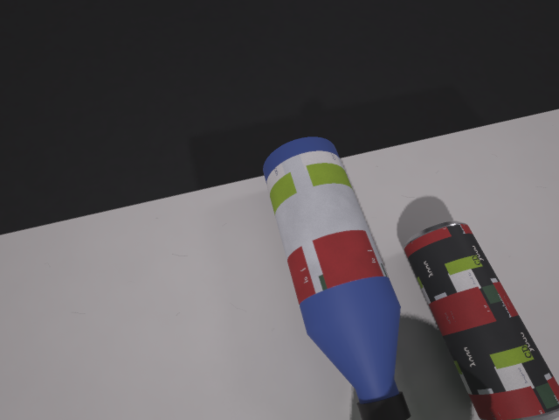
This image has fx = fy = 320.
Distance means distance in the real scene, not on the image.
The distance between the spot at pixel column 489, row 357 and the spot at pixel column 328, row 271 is 117 millimetres.
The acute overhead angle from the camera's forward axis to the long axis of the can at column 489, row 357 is 18 deg.
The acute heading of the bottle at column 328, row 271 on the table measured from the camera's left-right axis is 76 deg.
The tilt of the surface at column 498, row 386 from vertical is 44 deg.
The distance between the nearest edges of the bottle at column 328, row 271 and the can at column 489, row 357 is 32 millimetres.
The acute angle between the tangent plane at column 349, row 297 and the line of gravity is 78 deg.
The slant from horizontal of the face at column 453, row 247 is 14 deg.
